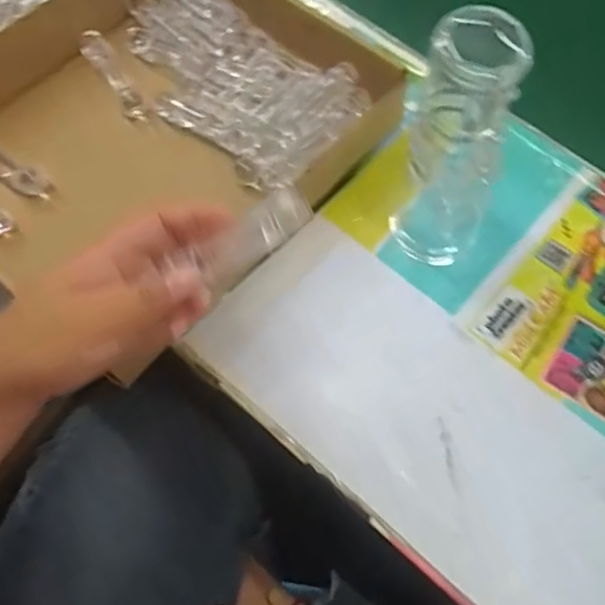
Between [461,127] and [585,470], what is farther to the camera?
[585,470]

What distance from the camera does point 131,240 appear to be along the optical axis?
310mm

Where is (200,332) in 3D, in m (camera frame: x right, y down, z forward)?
(-0.073, 0.022, 0.428)

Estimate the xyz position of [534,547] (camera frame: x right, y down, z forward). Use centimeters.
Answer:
(15.8, 16.7, 37.0)

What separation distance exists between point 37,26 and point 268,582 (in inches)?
20.28

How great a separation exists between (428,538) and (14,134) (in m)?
0.462

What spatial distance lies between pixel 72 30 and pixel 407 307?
36.6cm

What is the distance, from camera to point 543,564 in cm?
36.6

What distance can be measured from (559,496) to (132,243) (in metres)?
0.316

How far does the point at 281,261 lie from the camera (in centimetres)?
44.1

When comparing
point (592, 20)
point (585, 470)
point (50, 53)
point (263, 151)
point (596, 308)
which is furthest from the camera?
point (592, 20)

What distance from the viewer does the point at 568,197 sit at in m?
0.444

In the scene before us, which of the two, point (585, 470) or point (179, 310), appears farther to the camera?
point (585, 470)

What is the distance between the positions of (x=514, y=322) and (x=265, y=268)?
19.3 cm

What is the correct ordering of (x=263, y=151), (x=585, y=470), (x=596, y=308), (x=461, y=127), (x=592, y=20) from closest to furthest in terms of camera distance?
(x=461, y=127) → (x=585, y=470) → (x=596, y=308) → (x=263, y=151) → (x=592, y=20)

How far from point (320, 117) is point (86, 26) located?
0.227 metres

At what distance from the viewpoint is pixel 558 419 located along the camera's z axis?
383 millimetres

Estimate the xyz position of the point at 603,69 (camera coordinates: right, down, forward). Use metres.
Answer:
(0.329, -0.254, 0.595)

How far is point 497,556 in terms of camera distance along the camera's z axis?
376mm

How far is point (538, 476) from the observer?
0.379 meters

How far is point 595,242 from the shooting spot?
1.407 feet

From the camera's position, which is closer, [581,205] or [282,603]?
[581,205]

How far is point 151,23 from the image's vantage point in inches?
20.90
